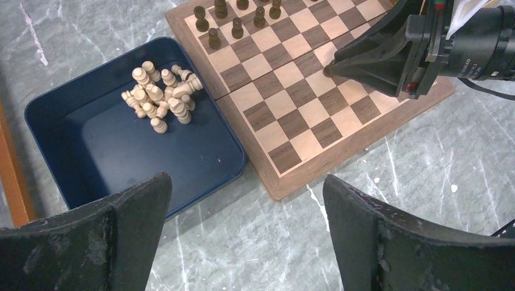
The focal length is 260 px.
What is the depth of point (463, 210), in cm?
34.1
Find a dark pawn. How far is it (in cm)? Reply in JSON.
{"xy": [215, 42], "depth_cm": 33.0}
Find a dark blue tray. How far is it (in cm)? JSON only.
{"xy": [104, 150], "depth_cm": 32.9}
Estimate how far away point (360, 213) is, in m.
0.095
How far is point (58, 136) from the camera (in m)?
0.321
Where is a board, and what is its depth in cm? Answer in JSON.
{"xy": [306, 117], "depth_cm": 32.8}
